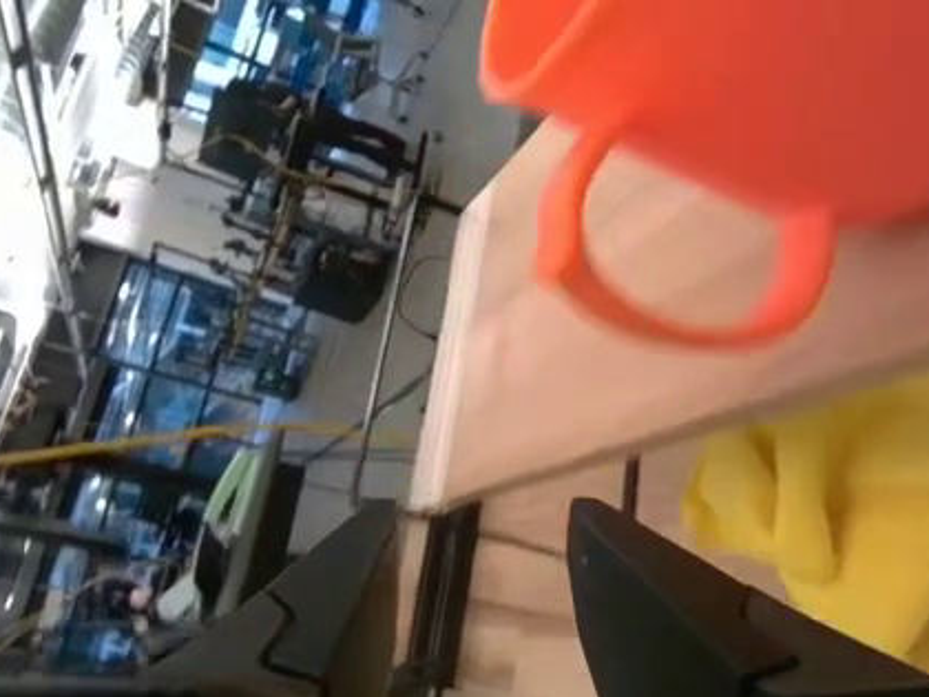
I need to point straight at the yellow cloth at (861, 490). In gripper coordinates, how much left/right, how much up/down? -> Right 6.3 inches, then down 2.9 inches
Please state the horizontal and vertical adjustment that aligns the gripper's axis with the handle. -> Right 2.6 inches, then up 1.5 inches
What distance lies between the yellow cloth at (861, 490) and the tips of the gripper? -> Approximately 9.2 inches
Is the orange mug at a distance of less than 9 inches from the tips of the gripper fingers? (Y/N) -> Y
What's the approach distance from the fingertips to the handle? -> Approximately 2.0 inches
